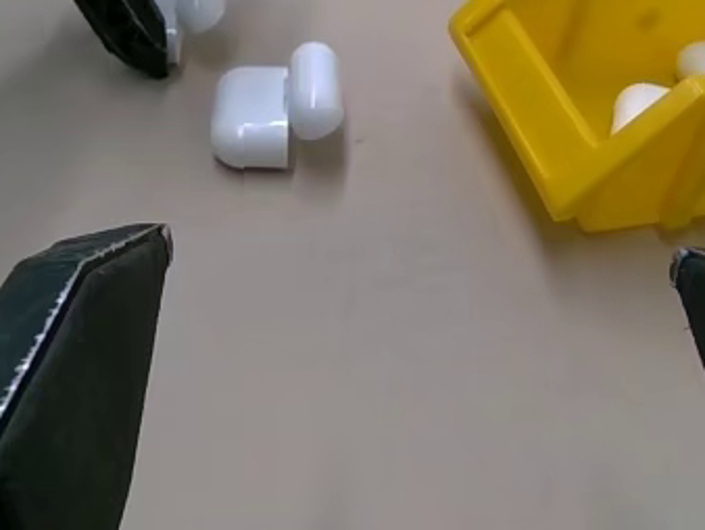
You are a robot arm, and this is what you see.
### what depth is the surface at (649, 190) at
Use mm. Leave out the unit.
294

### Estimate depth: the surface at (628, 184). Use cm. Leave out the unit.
28.9

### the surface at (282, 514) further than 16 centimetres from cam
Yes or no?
yes

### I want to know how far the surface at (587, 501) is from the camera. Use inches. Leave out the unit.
9.1

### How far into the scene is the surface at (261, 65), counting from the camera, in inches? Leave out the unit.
14.1

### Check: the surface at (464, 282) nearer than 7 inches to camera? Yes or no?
no

